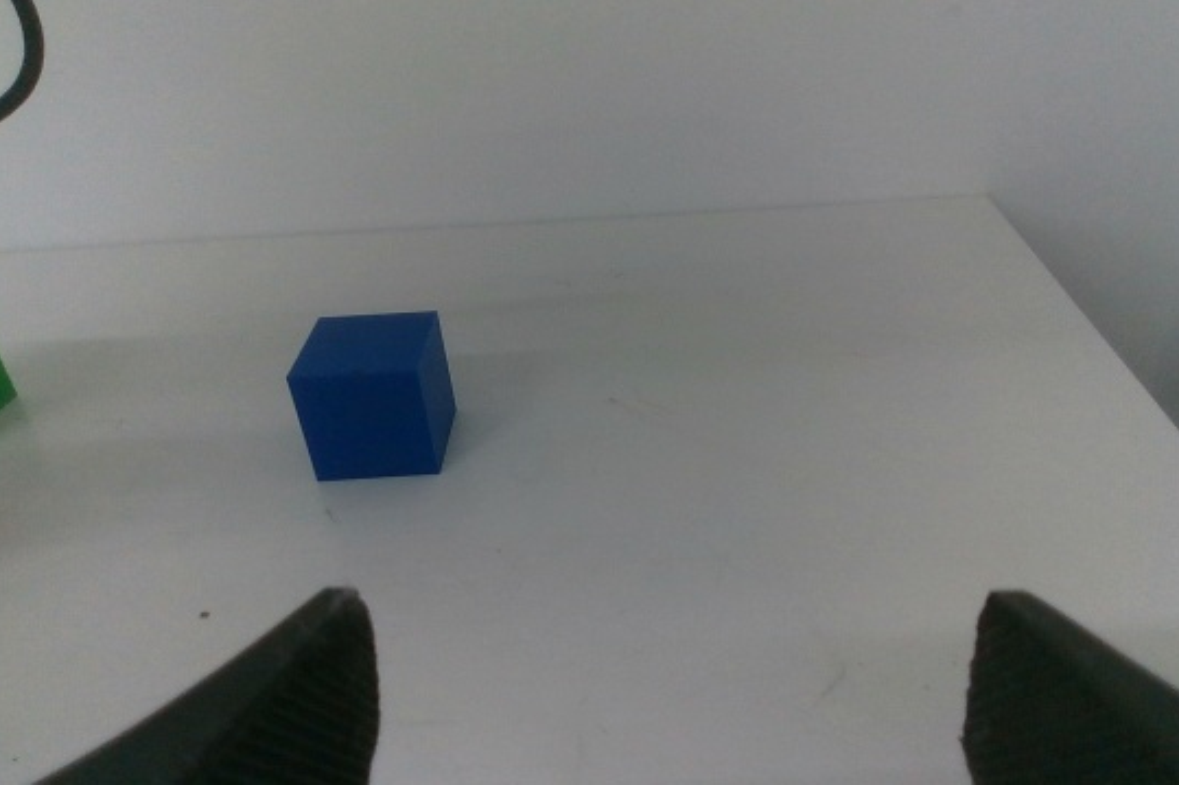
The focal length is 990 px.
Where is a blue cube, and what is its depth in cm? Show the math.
Pixel: (368, 377)
Edge pixels: (365, 315), (376, 476)
Span in the image = √((376 − 365)² + (476 − 315)²) = 161 px
Physical span ≈ 6.8 cm
Distance = focal length × physical span ÷ span in the image = 990 × 6.8 ÷ 161 = 41.8 cm
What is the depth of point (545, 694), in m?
0.308
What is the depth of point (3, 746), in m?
0.298
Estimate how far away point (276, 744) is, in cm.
8.8
